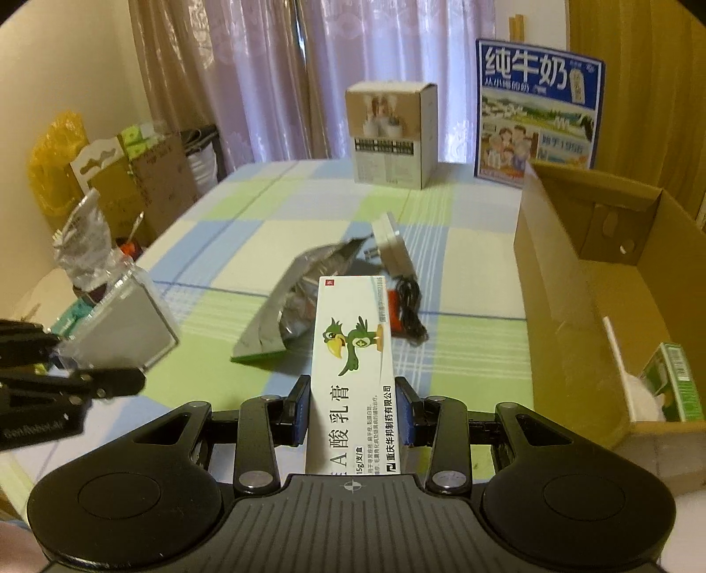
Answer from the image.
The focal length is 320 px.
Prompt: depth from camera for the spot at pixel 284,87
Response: 126.3 cm

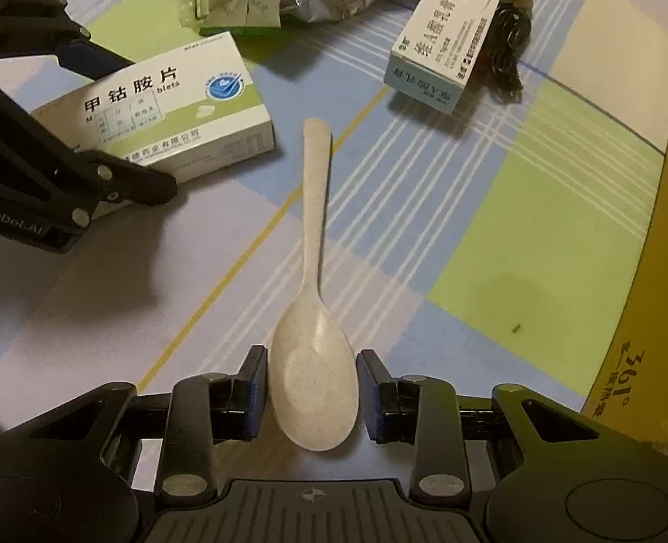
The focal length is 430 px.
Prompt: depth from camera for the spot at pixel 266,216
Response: 19.9 cm

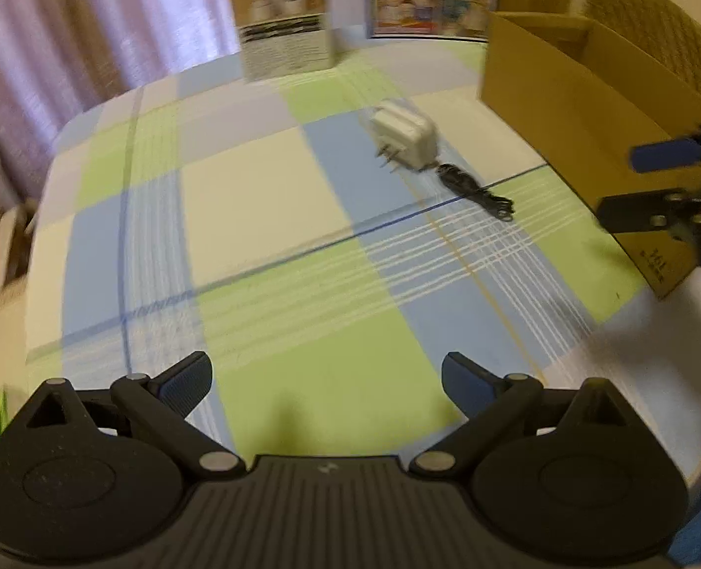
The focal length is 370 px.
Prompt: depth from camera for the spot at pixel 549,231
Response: 31.8 cm

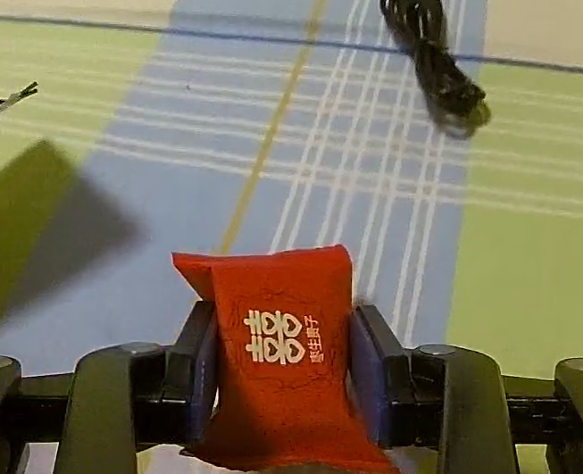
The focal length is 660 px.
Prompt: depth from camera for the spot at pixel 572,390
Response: 8.0 cm

